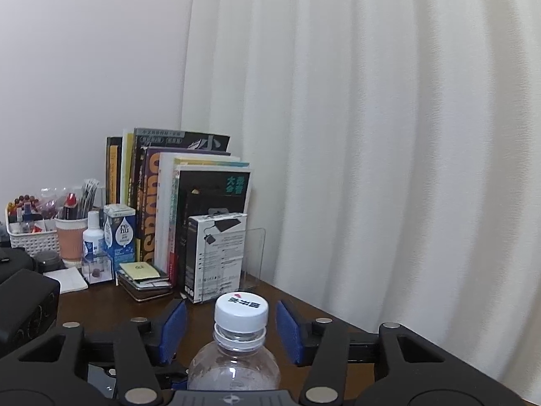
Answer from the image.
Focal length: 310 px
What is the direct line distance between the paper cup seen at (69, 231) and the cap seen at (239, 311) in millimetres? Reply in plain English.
The direct distance between the paper cup seen at (69, 231) and the cap seen at (239, 311) works out to 510 mm.
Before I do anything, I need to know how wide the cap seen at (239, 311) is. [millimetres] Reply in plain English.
Edge to edge, the cap seen at (239, 311) spans 27 mm.
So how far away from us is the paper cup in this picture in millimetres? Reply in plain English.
From where the picture was taken, the paper cup is about 548 mm away.
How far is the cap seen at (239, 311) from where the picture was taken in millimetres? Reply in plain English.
The cap seen at (239, 311) is at a depth of 160 mm.
